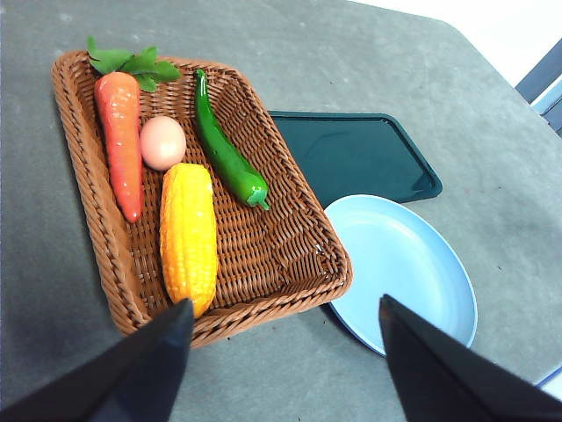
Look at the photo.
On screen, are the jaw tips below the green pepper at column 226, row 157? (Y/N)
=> Y
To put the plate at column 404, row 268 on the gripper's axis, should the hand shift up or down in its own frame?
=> down
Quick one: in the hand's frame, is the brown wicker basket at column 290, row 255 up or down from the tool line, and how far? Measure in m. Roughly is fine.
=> down: 0.10 m
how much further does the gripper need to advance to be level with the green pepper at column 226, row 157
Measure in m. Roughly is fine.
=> 0.29 m
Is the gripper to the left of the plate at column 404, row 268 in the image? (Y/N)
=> Y
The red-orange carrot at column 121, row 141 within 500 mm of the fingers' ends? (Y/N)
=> Y
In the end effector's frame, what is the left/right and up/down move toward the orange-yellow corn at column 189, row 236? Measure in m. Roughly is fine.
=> left: 0.08 m, down: 0.06 m
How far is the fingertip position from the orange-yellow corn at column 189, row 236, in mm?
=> 204 mm
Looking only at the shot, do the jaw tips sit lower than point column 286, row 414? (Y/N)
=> N
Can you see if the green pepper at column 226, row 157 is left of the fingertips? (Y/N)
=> Y
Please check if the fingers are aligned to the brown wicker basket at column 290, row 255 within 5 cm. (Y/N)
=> N
